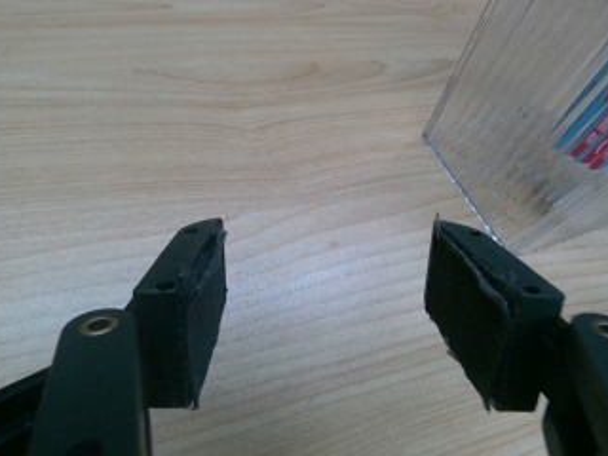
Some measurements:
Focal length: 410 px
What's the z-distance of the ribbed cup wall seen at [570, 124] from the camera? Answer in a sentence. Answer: The ribbed cup wall seen at [570, 124] is at a depth of 145mm.
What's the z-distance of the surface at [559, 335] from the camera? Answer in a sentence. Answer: The surface at [559, 335] is at a depth of 69mm.
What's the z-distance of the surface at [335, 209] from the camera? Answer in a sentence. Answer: The surface at [335, 209] is at a depth of 182mm.
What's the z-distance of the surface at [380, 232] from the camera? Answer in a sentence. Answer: The surface at [380, 232] is at a depth of 181mm.
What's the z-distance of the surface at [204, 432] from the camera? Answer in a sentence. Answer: The surface at [204, 432] is at a depth of 126mm.
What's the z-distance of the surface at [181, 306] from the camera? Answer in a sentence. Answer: The surface at [181, 306] is at a depth of 69mm.
